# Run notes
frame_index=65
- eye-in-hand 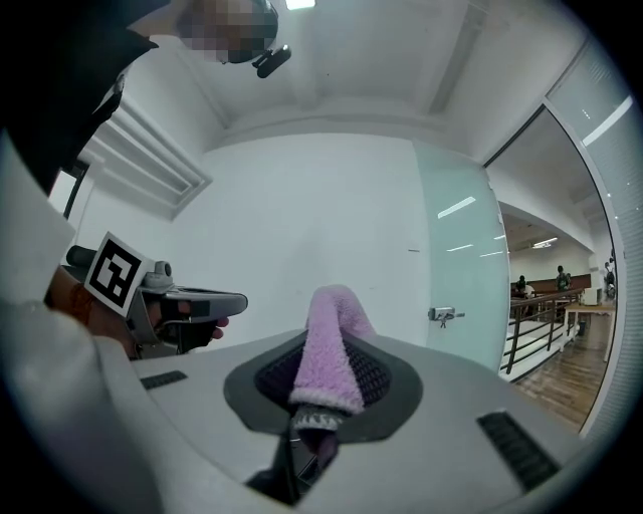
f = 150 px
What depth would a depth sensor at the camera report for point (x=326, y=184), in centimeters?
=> 108.7 cm
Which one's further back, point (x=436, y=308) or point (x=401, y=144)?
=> Point (x=401, y=144)
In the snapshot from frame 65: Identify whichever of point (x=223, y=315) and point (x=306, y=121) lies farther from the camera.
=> Point (x=306, y=121)
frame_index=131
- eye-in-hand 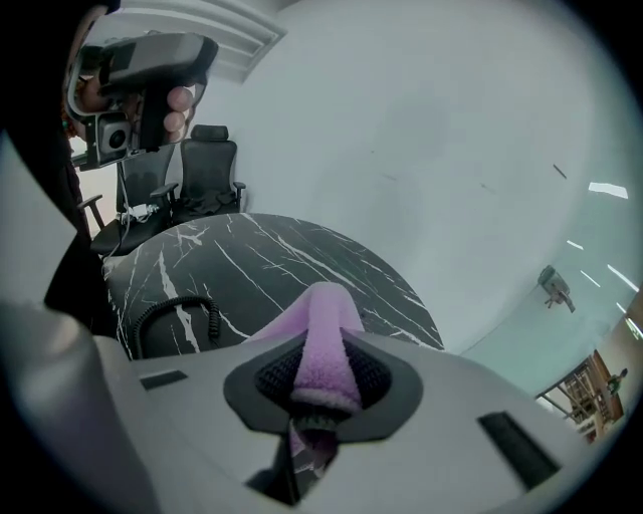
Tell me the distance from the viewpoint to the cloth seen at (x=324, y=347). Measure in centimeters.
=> 8.4 cm
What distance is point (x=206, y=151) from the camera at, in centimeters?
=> 105.4 cm
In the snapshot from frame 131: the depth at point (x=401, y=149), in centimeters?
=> 52.8 cm
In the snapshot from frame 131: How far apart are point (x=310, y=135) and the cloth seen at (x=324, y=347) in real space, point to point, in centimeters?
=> 101.0 cm
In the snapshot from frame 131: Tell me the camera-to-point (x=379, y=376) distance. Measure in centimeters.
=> 5.9 cm
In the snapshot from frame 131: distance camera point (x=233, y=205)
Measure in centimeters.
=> 122.7 cm
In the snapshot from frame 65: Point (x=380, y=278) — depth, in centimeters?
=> 94.0 cm
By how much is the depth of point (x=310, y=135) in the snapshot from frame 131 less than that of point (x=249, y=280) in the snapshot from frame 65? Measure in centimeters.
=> 29.2 cm
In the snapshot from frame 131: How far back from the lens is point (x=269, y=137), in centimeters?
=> 93.5 cm
